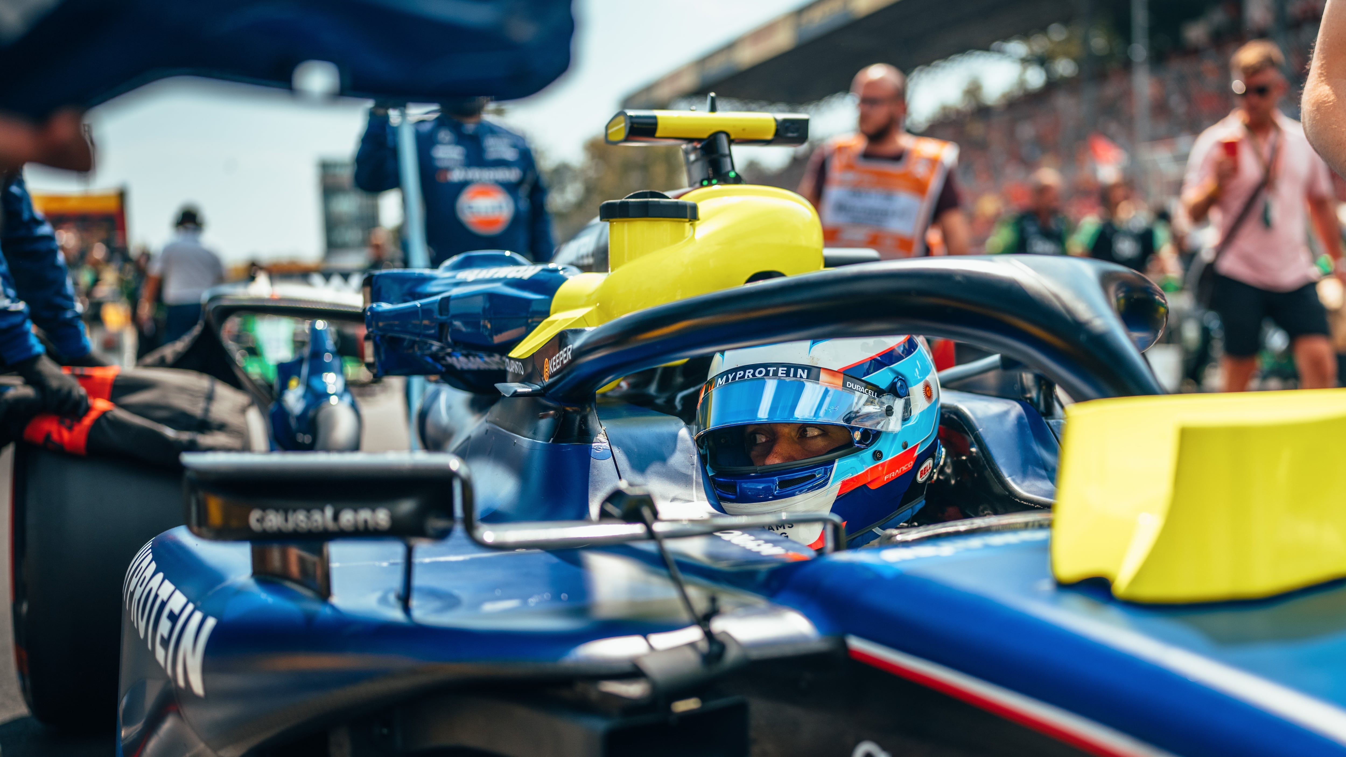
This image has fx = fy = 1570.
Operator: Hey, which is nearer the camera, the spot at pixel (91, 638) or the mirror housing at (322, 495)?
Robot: the mirror housing at (322, 495)
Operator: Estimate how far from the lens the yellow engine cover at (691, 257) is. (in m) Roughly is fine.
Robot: 2.0m
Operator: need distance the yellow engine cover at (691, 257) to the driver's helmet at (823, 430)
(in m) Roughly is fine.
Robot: 0.3m
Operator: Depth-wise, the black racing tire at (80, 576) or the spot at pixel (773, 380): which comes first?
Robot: the spot at pixel (773, 380)
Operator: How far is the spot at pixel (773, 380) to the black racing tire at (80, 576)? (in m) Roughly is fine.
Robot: 1.2m
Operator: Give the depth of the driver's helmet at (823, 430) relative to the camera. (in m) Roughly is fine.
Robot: 2.1m
